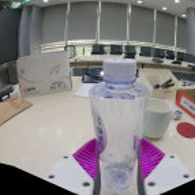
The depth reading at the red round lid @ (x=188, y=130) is 31.2 cm.
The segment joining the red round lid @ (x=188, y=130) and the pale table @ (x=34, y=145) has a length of 50.8 cm.
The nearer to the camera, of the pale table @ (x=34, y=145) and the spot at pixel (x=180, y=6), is the pale table @ (x=34, y=145).
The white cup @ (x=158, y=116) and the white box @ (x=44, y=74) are 57.0 cm apart.
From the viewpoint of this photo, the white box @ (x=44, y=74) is 58.7 cm away.
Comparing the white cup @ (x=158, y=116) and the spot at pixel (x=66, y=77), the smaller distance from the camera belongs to the white cup @ (x=158, y=116).
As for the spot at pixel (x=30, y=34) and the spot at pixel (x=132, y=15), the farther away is the spot at pixel (x=132, y=15).
